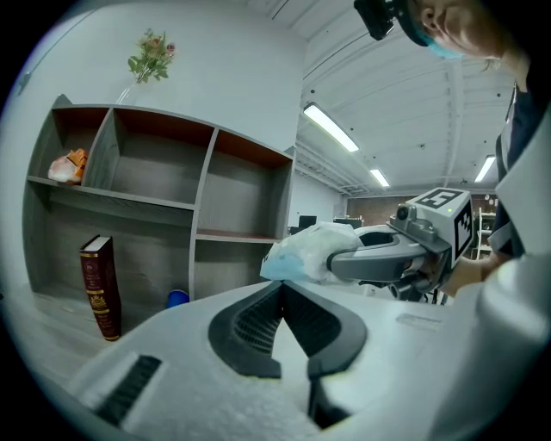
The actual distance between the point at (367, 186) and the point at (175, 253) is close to 5.27 m.
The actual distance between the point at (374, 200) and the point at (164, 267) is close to 5.80 m.
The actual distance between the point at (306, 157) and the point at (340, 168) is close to 1.07 m.
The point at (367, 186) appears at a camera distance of 4.04 m.
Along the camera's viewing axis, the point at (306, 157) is 3.25 m out.
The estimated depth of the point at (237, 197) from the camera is 0.45 m.
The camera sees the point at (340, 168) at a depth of 3.42 m.
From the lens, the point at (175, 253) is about 0.34 m away.
